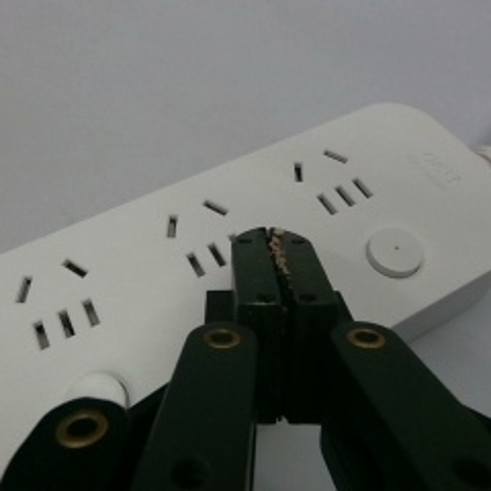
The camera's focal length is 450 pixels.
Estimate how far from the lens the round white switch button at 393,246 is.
Approx. 11.6 cm
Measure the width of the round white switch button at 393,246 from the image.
Approx. 1.4 cm
